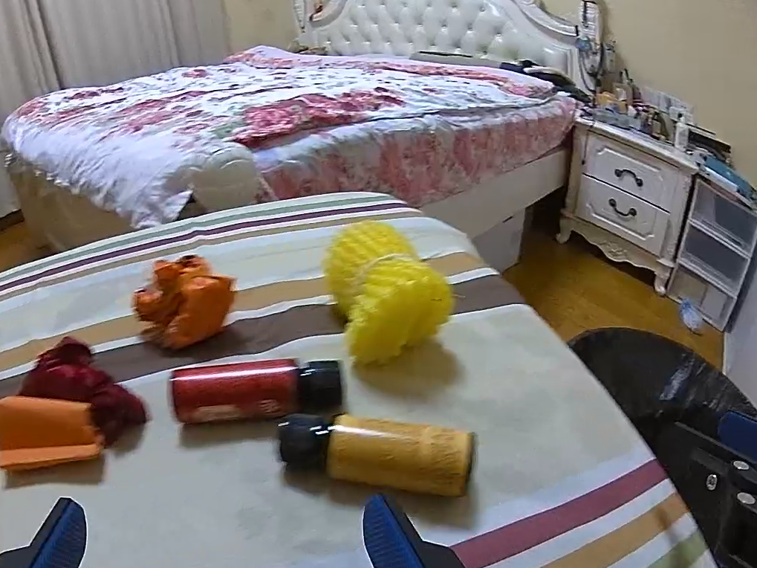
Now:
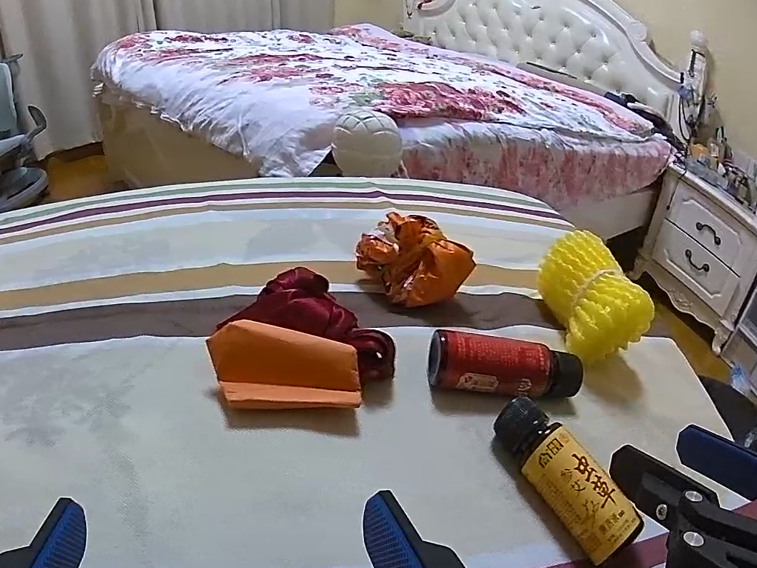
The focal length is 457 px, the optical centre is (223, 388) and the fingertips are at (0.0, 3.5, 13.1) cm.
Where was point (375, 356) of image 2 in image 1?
[112, 408]
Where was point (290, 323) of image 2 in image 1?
[48, 391]
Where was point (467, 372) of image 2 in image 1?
[200, 406]
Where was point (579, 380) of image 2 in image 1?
[339, 387]
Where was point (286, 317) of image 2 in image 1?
[45, 387]
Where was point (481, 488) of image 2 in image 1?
[210, 518]
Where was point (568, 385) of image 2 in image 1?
[327, 395]
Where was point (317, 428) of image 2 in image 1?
[70, 480]
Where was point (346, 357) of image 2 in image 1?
[79, 415]
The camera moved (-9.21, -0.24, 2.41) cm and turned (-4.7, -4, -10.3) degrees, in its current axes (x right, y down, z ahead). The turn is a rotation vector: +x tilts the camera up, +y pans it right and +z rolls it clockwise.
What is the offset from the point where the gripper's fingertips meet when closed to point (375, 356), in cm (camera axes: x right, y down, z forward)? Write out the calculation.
Match in image 1: (112, 408)
Lens distortion: small
Corrected for the turn = (112, 408) rotated by (4.7, 4, 10.3) degrees = (147, 354)
Parallax in x = 147 - 375 = -228 px
Pixels from centre = 147 - 223 = -76 px
Depth = (focal length × move right - pixels from centre × move ahead) / parallax = (457 × (-9.21) - (-76) × 2.41) / (-228) = (-4208.97 - (-183.16)) / (-228) = -4025.81 / (-228) = 17.7 cm
Right of the camera ≈ 6.1 cm
Down from the camera ≈ -1.3 cm
Offset = (right, down, depth) - fingertips = (6.1, -1.3, 17.7) - (0.0, 3.5, 13.1) = (6.1, -4.8, 4.6) cm
If I closed now, would that point be between the fingertips? no
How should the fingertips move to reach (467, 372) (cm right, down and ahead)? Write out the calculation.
Match in image 1: (200, 406)
Lens distortion: too large to triangulate
Depth ≈ 16.0 cm
Right of the camera ≈ 9.5 cm
Down from the camera ≈ -0.6 cm
Offset = (right, down, depth) - fingertips = (9.5, -0.6, 16.0) - (0.0, 3.5, 13.1) = (9.5, -4.1, 2.9) cm
If I closed now, would that point be between the fingertips? no
